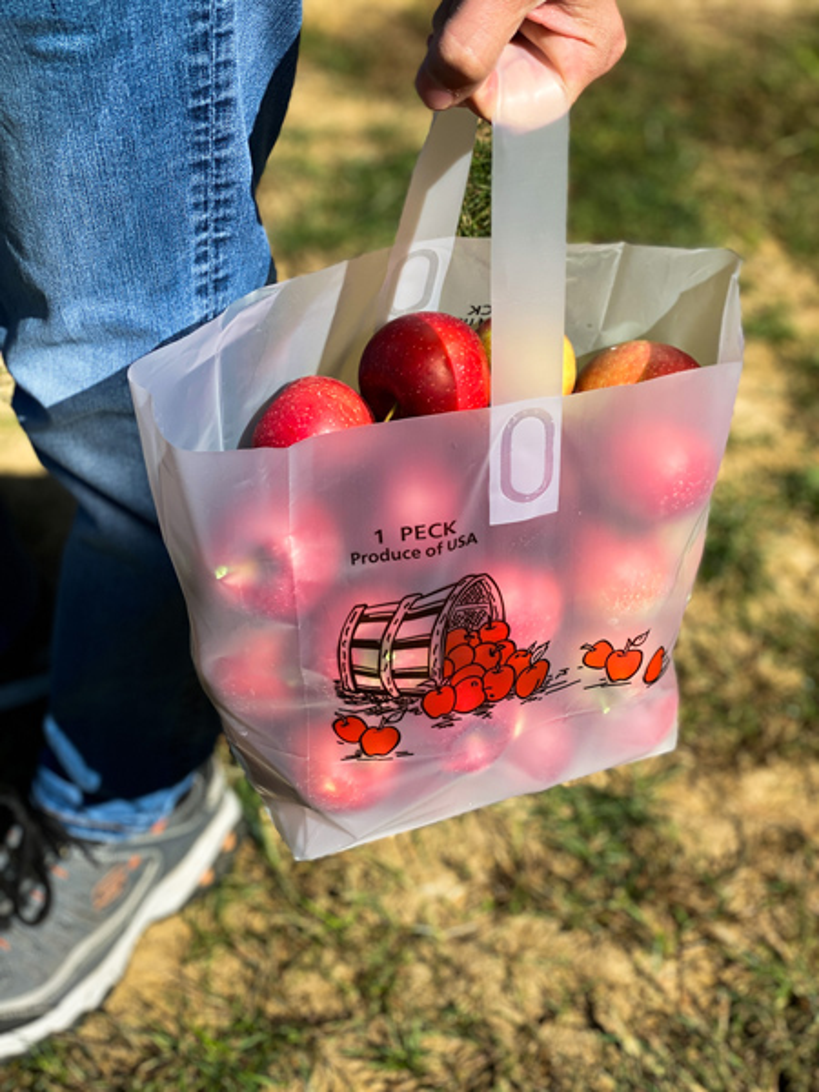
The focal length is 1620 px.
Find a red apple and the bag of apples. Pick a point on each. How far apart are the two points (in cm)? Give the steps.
Red apple: pixel (424, 366), depth: about 91.9 cm
Bag of apples: pixel (446, 497), depth: about 85.8 cm
Difference across the image: about 7.7 cm
Depth difference = 91.9 - 85.8 = 6.1 cm
Total distance = sqrt(difference across the image^2 + depth difference^2) = sqrt(7.7^2 + 6.1^2) = 9.8 cm
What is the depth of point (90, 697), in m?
1.06
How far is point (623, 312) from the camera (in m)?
1.02
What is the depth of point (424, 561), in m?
0.87
